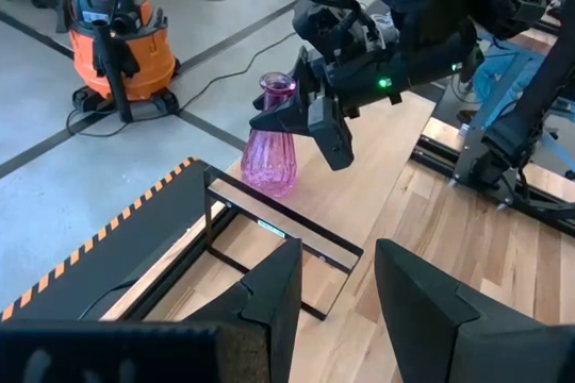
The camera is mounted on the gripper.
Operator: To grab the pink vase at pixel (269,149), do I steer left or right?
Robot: Relative to the end effector, the pink vase at pixel (269,149) falls on the left.
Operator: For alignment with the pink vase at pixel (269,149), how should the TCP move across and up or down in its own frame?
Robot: The alignment correction needed for the pink vase at pixel (269,149) in the gripper's frame is 5.9 cm to the left and 3.1 cm down.
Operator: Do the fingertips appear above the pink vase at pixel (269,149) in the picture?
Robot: No.
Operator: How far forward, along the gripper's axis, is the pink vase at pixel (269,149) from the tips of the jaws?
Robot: For the fingertips to be even with the pink vase at pixel (269,149), the arm must advance 29.3 cm.
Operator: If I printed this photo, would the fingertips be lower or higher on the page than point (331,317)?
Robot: The fingertips are higher in the photo.
